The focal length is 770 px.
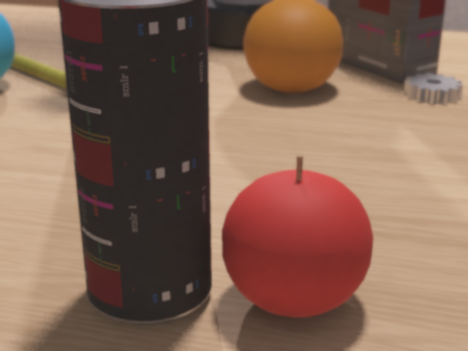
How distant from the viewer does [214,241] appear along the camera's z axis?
1.215 ft

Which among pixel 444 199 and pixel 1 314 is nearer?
pixel 1 314

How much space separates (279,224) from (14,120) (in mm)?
286

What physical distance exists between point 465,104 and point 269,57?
0.142m

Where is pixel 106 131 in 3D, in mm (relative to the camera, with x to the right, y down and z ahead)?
(-45, -15, 271)

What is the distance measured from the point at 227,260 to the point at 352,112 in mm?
251

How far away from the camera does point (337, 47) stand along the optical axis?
539 mm

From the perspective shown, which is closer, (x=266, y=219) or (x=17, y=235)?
(x=266, y=219)

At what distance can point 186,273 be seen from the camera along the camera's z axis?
0.992ft

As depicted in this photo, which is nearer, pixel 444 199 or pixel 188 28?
pixel 188 28

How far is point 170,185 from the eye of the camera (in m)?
0.282

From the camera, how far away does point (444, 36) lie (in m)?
0.703

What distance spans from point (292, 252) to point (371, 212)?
12.4 centimetres

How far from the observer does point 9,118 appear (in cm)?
51.8

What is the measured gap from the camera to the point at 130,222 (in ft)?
0.936

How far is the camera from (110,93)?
264 mm

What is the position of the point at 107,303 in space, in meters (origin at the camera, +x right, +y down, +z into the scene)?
(-0.050, 0.051, 0.306)

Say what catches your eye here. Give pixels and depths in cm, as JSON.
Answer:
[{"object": "gear", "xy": [433, 88], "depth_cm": 53.9}]
